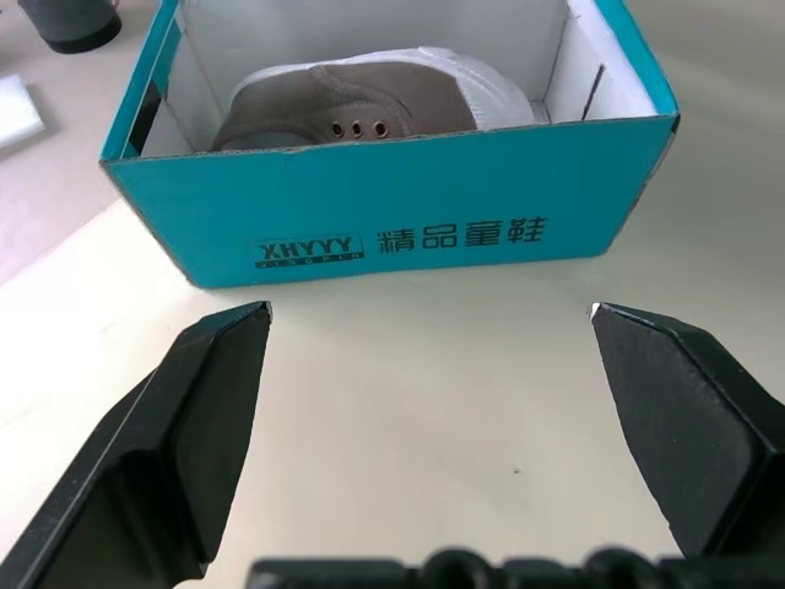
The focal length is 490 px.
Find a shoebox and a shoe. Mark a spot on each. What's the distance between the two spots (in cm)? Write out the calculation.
Shoebox: at (548, 189), depth ≈ 19.1 cm
Shoe: at (426, 91), depth ≈ 22.7 cm
Gap across the image ≈ 7.1 cm
Depth gap = 22.7 - 19.1 = 3.6 cm
Total distance = √(gap across the image² + depth gap²) = √(7.1² + 3.6²) = 8.0 cm
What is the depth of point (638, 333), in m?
0.086
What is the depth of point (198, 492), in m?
0.066
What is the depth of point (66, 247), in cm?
27.9
